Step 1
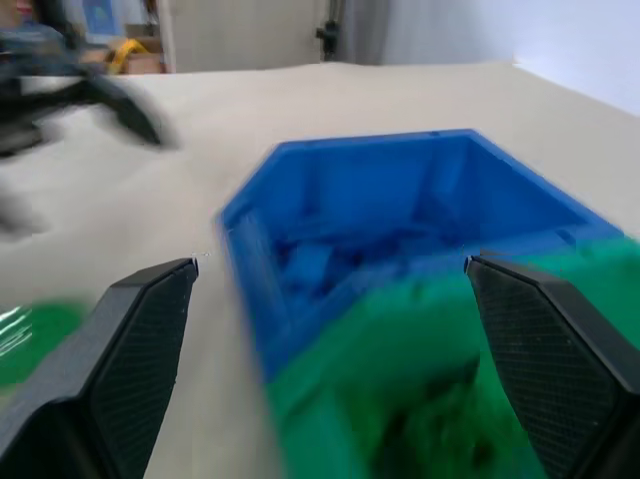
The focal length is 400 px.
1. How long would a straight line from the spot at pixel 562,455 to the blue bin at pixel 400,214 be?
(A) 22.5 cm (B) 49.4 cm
A
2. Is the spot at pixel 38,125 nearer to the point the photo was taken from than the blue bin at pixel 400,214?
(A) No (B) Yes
B
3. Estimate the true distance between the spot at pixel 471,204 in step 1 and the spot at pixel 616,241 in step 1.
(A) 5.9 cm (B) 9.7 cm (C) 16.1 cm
B
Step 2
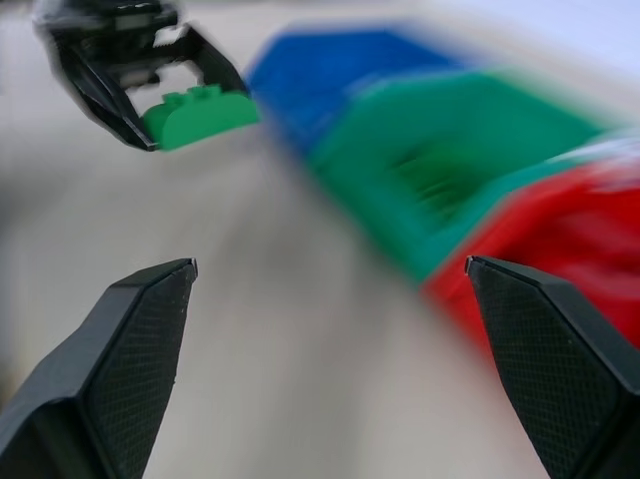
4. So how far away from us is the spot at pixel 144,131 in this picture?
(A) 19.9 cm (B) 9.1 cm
A
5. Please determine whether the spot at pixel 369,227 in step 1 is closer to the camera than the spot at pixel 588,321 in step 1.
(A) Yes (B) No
B
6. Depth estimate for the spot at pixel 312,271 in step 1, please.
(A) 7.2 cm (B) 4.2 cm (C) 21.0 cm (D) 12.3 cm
C
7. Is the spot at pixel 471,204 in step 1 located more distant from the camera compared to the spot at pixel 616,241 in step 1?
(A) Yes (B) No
A
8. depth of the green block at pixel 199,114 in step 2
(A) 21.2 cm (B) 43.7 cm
A
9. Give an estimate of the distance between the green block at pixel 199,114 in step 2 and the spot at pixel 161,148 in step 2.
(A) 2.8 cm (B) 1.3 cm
A
